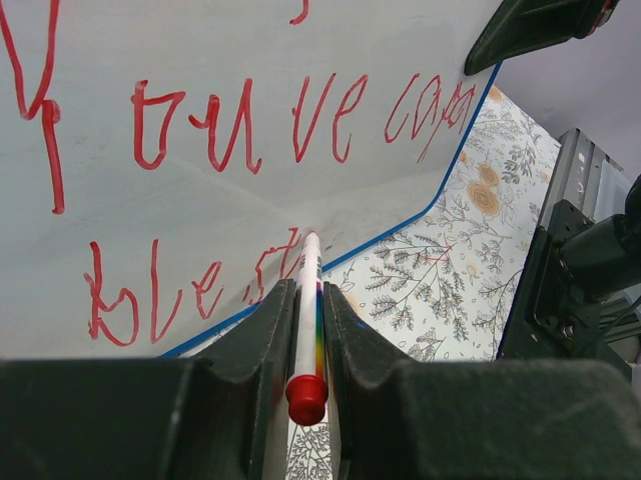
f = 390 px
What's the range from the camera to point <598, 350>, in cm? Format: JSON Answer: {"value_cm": 33.9}
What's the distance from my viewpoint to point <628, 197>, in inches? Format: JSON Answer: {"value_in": 12.0}
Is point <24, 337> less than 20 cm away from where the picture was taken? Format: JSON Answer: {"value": true}
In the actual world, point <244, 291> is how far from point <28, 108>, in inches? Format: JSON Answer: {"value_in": 5.2}
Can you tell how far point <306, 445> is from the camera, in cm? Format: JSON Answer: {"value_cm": 20.4}
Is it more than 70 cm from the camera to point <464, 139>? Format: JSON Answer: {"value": false}
